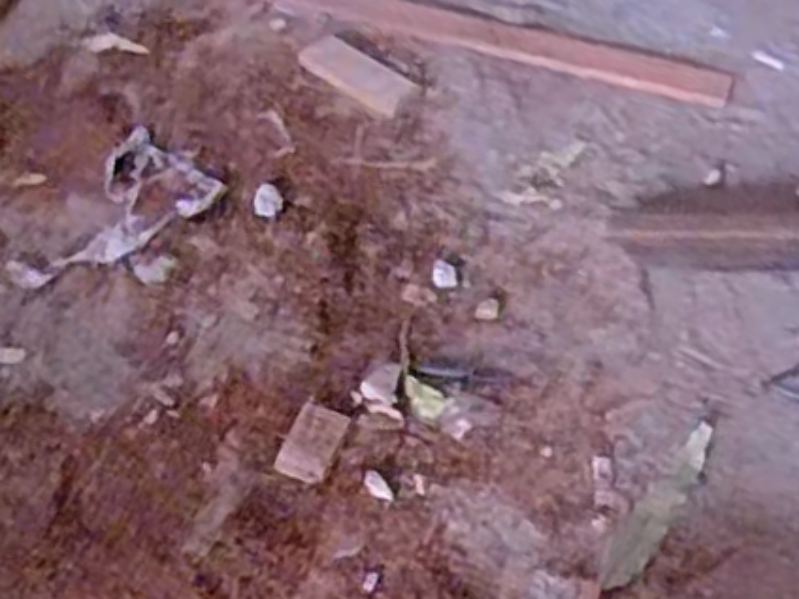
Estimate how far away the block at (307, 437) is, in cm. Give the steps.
Opposite edges: (327, 407), (292, 479)
True size ≈ 4.9 cm
Apparent size = √((327 - 292)² + (479 - 407)²) = 80 px
Focal length ≈ 1060 px
Depth = focal length × true size / apparent size = 1060 × 4.9 / 80 = 64.9 cm
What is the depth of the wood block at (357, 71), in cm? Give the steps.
Opposite edges: (308, 45), (403, 104)
True size ≈ 9.0 cm
Apparent size = √((403 - 308)² + (104 - 45)²) = 112 px
Depth = focal length × true size / apparent size = 1060 × 9.0 / 112 = 85.2 cm
